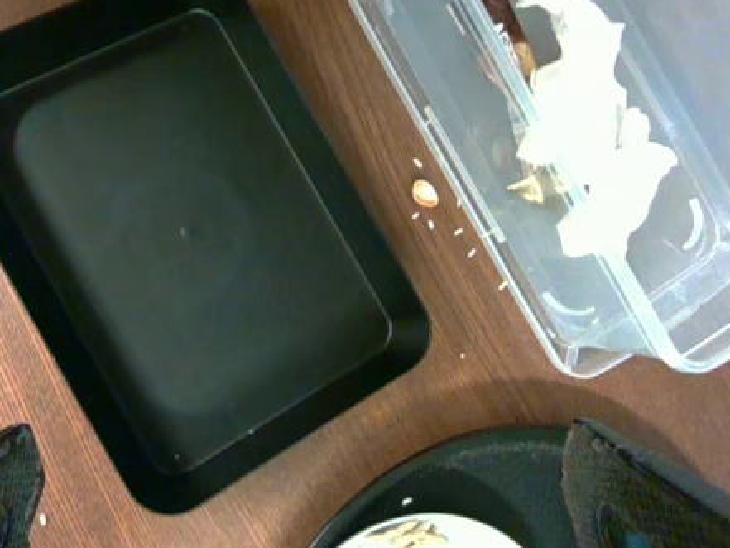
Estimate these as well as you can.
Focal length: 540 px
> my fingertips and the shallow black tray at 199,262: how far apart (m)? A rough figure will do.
0.25
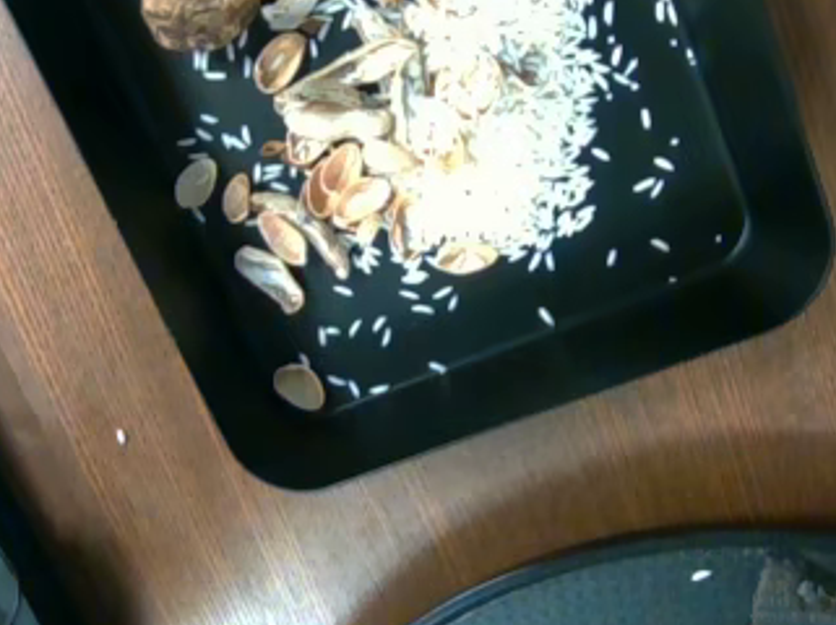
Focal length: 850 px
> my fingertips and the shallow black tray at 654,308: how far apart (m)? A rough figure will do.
0.21
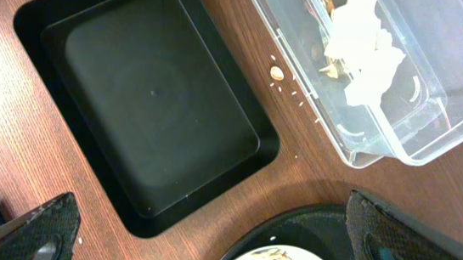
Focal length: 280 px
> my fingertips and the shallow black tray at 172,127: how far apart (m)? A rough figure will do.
0.24
